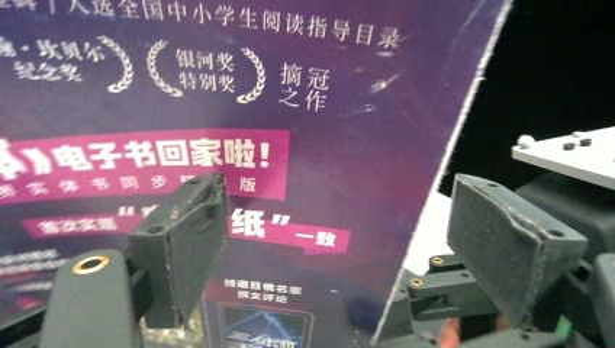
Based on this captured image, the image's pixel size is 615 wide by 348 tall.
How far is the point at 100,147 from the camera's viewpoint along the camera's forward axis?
3.82 inches

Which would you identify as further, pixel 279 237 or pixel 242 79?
pixel 279 237

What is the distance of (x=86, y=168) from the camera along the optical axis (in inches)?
3.99

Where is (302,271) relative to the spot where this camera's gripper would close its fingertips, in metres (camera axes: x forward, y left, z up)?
(0.005, 0.012, -0.029)

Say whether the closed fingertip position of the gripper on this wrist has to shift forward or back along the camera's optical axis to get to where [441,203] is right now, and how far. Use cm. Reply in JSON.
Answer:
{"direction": "forward", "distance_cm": 36.5}

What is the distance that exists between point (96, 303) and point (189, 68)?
0.194 feet

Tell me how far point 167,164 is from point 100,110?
0.93 inches

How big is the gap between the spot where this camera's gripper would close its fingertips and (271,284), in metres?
0.044

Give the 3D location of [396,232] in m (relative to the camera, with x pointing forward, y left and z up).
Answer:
(0.105, -0.030, -0.019)

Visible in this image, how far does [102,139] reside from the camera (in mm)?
96

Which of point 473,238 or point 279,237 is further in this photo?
point 279,237

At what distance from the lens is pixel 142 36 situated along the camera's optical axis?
0.080 meters

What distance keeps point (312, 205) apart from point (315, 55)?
0.153ft

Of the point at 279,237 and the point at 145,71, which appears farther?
the point at 279,237

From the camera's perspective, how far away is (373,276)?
116 mm

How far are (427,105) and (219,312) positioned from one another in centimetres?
11.2

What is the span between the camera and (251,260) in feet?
0.387

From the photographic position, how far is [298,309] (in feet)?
0.424

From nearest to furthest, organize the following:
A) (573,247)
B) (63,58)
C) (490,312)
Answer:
1. (573,247)
2. (63,58)
3. (490,312)

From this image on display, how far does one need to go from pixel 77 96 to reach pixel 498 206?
0.116 m

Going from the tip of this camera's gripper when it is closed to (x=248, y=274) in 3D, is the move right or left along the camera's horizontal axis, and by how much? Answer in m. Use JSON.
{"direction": "left", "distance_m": 0.033}

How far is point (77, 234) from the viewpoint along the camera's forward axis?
0.112m

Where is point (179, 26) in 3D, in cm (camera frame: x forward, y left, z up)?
(7.8, 3.2, 3.7)

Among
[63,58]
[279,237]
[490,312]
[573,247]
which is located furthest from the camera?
[490,312]

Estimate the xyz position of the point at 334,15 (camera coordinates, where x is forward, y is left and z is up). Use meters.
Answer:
(0.074, -0.006, 0.038)

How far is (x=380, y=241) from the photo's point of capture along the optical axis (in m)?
0.108

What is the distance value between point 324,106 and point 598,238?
4.94 inches
